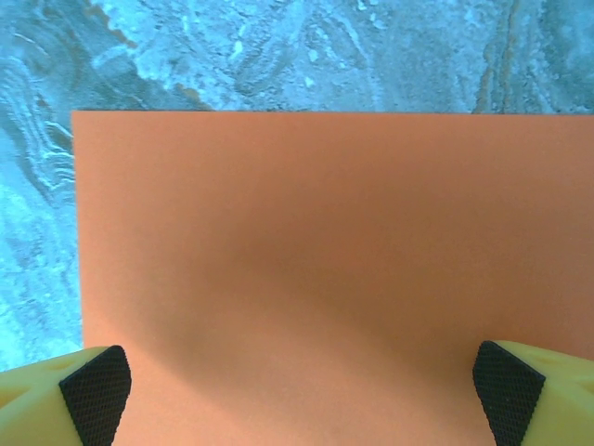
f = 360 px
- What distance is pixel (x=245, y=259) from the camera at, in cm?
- 10.5 centimeters
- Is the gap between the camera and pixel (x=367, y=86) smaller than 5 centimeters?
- Nope
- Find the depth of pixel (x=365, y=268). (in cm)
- 9.9 centimeters
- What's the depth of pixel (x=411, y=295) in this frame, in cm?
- 9.8 centimeters
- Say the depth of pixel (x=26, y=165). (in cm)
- 11.4 centimeters
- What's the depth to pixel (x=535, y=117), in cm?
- 8.8 centimeters
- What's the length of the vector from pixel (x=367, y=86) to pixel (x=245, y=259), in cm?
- 5.8 centimeters
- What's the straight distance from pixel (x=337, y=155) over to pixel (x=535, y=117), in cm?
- 4.9 centimeters
